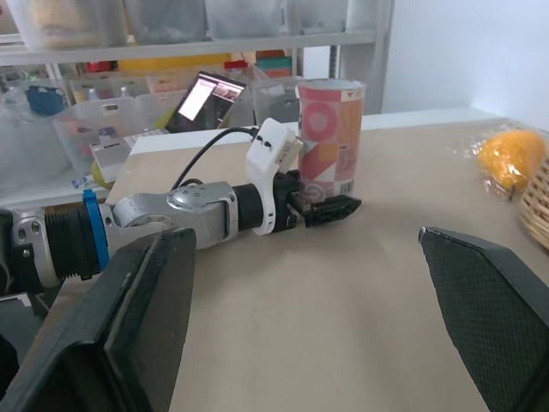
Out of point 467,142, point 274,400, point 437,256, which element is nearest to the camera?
point 437,256

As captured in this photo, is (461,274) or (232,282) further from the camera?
(232,282)

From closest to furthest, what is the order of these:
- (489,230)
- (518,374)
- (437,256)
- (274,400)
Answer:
(518,374) < (437,256) < (274,400) < (489,230)

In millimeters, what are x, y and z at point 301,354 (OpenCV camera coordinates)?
(17, 104, 239)

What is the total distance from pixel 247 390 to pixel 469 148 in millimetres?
526

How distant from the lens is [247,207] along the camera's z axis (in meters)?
0.346

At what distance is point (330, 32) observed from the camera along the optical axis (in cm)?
104.4

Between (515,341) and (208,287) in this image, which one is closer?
(515,341)

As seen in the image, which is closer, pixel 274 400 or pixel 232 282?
pixel 274 400

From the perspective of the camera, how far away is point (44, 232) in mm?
263

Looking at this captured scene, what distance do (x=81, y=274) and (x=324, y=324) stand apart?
20.3 cm

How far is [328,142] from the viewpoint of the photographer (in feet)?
1.166

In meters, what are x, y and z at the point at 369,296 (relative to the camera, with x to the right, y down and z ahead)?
(0.078, 0.075, 0.283)

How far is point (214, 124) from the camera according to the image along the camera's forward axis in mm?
1004

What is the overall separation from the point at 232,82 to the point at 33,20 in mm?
520

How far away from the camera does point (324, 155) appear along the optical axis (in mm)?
361

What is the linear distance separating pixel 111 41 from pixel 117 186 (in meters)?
0.642

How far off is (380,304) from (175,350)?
0.231 meters

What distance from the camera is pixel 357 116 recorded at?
1.164 feet

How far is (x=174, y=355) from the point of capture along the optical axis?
7.5cm

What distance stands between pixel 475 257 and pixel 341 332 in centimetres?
19.6

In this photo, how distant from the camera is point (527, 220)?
335mm

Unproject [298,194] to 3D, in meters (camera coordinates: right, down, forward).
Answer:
(0.024, -0.014, 0.376)
